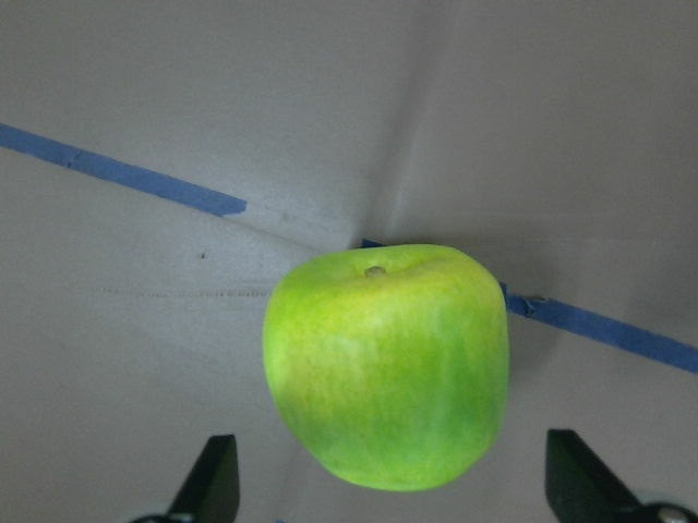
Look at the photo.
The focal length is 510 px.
gripper opening for the apple = 3.0 inches.
range to the apple = 5.5 inches.
